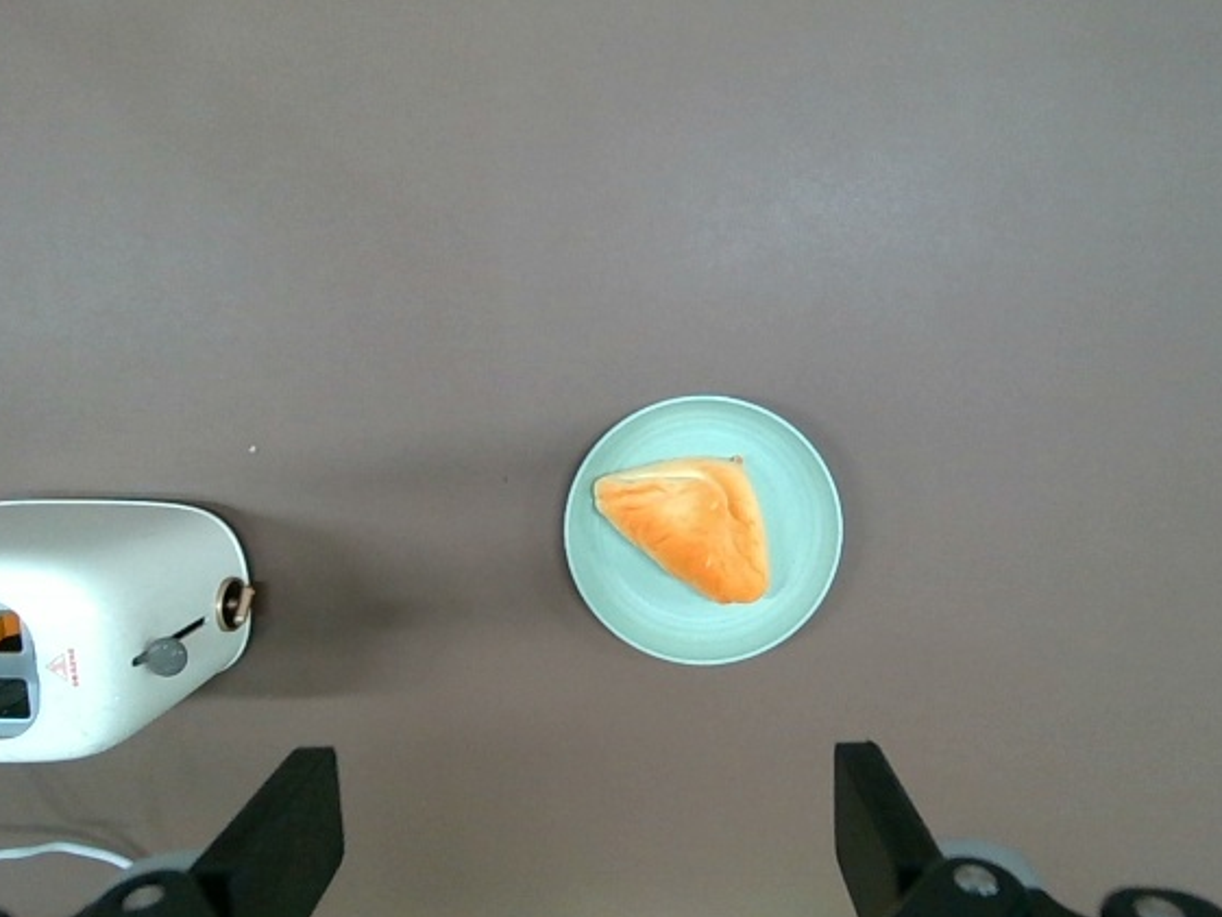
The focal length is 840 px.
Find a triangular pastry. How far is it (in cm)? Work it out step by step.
Position in the image: (687, 530)
Opposite edges: (667, 460), (697, 591)
Size in pixels = √((697 - 667)² + (591 - 460)²) = 134 px
Physical size ≈ 9.7 cm
Depth = focal length × physical size / size in pixels = 840 × 9.7 / 134 = 60.8 cm
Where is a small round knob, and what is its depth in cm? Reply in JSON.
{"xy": [231, 604], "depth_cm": 60.5}
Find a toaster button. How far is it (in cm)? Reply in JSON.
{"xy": [162, 656], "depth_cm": 50.6}
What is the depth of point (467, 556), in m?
0.640
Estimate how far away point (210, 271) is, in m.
0.613
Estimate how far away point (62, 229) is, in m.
0.612
